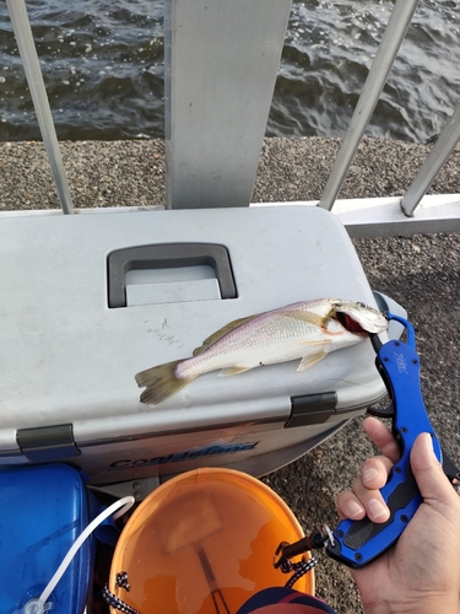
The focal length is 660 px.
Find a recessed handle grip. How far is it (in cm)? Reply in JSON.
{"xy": [167, 262], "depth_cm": 71.0}
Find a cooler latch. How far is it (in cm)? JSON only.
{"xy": [48, 443], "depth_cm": 60.3}
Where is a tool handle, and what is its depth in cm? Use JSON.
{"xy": [400, 478], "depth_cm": 60.2}
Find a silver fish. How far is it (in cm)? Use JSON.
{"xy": [266, 343], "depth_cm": 64.1}
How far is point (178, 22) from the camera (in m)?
0.643
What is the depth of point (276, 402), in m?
0.639
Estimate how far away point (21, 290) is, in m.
0.661
